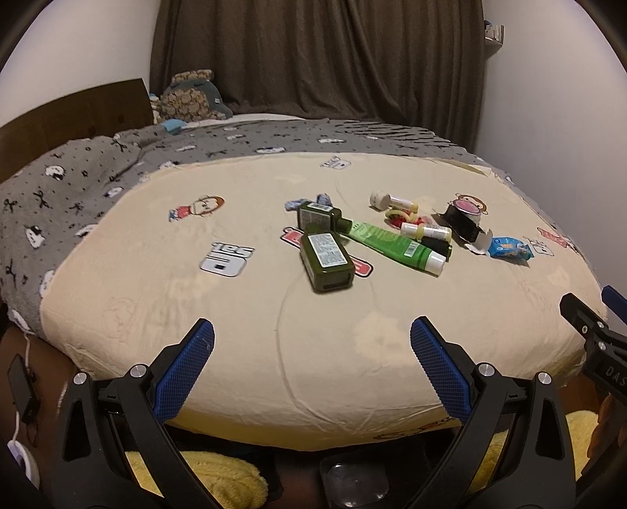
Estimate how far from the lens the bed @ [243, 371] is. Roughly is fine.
21 cm
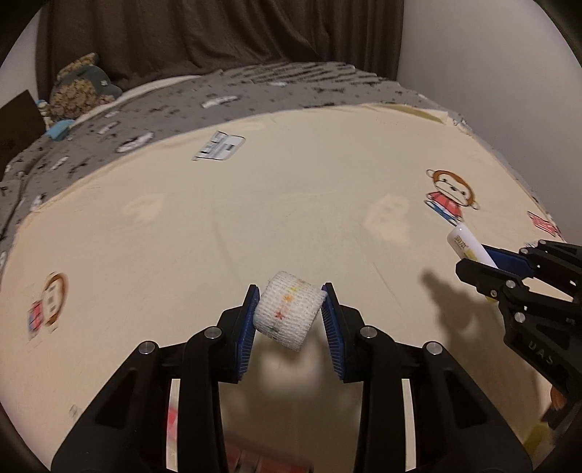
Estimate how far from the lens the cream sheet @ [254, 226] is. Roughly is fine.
22 cm
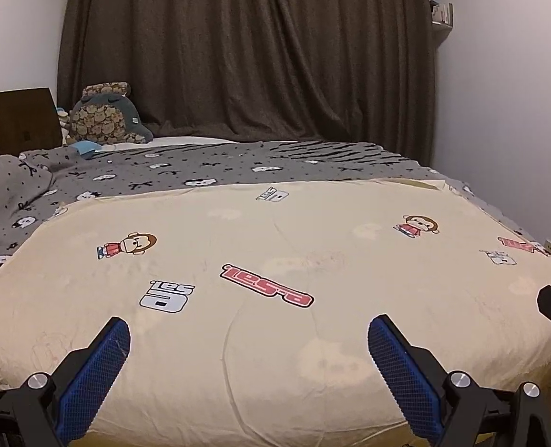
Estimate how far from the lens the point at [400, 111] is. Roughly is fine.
176 cm
